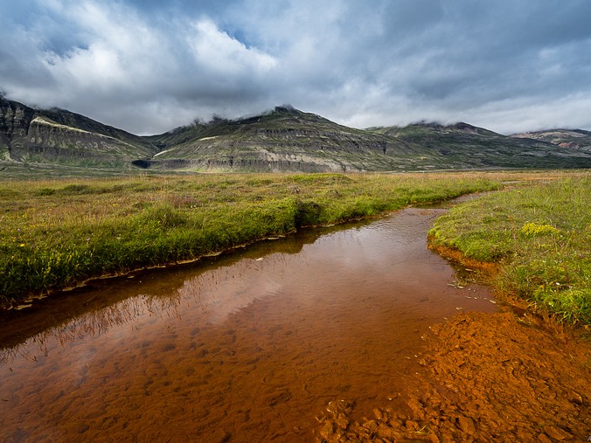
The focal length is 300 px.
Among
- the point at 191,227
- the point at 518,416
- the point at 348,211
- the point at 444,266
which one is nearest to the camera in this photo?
the point at 518,416

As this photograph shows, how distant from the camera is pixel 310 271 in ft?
40.2

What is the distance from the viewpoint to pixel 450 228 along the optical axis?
16.1m

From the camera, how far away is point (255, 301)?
9.55 meters

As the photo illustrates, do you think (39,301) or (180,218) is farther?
(180,218)

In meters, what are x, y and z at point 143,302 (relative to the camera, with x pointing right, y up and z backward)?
(-4.99, -2.67, -9.40)

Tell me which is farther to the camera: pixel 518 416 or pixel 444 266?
pixel 444 266

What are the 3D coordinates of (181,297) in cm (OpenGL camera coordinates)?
(-390, -259, -984)

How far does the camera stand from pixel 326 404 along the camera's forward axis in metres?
5.32

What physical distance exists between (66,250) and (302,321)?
370 inches

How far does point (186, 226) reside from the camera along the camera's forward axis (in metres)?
15.0

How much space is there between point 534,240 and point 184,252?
46.7ft

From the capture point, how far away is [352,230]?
65.2 feet

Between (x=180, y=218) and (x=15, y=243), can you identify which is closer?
(x=15, y=243)

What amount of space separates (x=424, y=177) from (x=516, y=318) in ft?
181

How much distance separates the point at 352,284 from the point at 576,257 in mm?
6600

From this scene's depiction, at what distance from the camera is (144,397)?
18.0 ft

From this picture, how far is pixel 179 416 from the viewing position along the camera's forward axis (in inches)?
201

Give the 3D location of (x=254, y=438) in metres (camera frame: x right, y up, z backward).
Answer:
(-0.67, -3.47, -4.72)

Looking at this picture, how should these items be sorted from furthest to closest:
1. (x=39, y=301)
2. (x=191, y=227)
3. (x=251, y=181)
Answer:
(x=251, y=181) → (x=191, y=227) → (x=39, y=301)

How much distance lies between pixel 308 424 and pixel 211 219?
1327 cm

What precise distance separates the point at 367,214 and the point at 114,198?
21.9 m

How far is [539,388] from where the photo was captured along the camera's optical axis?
5.44 m
